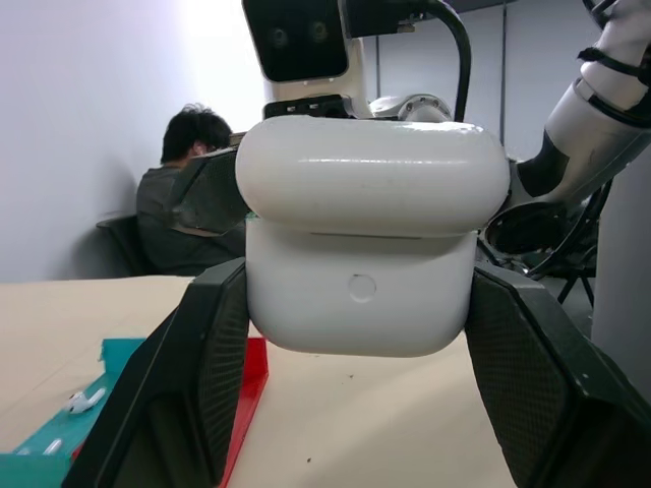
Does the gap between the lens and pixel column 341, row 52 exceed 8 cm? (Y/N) Y
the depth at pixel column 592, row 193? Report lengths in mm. 314 mm or so.
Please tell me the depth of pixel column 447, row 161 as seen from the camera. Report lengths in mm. 72 mm, roughly.
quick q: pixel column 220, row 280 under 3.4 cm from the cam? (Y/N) N
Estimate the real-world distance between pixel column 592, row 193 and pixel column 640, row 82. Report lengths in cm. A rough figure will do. That's roughly 9 cm.
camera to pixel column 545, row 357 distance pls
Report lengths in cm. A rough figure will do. Approximately 6 cm.
